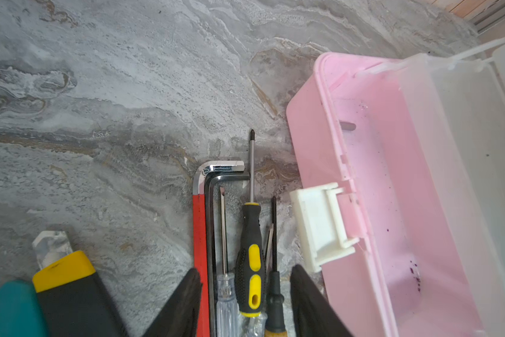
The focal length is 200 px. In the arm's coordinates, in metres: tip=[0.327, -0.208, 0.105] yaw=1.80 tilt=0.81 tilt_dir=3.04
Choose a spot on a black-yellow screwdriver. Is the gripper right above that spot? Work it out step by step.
Black-yellow screwdriver: at (251, 241)
Going straight down, the gripper lands at: (210, 256)
Offset right in the image ≈ 0.033 m
Offset up in the image ≈ 0.011 m
Image right, in the arm's axes = (cos(yaw), sin(yaw)) = (cos(1.80), sin(1.80)) = (-0.227, 0.974)
Image up, in the arm's axes = (-sin(yaw), cos(yaw)) = (-0.974, -0.227)
Move = offset right × image right + offset up × image up = 0.033 × (-0.227, 0.974) + 0.011 × (-0.974, -0.227) = (-0.018, 0.030) m
Target = tip + move = (0.327, -0.208) + (-0.018, 0.030) = (0.309, -0.178) m
Length of the move = √((-0.018)² + 0.030²) = 0.035 m
Lined up (within 0.02 m)? 0.035 ≥ 0.02, so no
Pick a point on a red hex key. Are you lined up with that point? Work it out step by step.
Red hex key: at (198, 226)
Going straight down, the gripper lands at: (210, 256)
Offset right in the image ≈ -0.011 m
Offset up in the image ≈ 0.023 m
Image right, in the arm's axes = (cos(yaw), sin(yaw)) = (cos(1.80), sin(1.80)) = (-0.227, 0.974)
Image up, in the arm's axes = (-sin(yaw), cos(yaw)) = (-0.974, -0.227)
Move = offset right × image right + offset up × image up = -0.011 × (-0.227, 0.974) + 0.023 × (-0.974, -0.227) = (-0.020, -0.016) m
Target = tip + move = (0.327, -0.208) + (-0.020, -0.016) = (0.307, -0.224) m
Length of the move = √((-0.020)² + (-0.016)²) = 0.026 m
Lined up (within 0.02 m)? 0.026 ≥ 0.02, so no
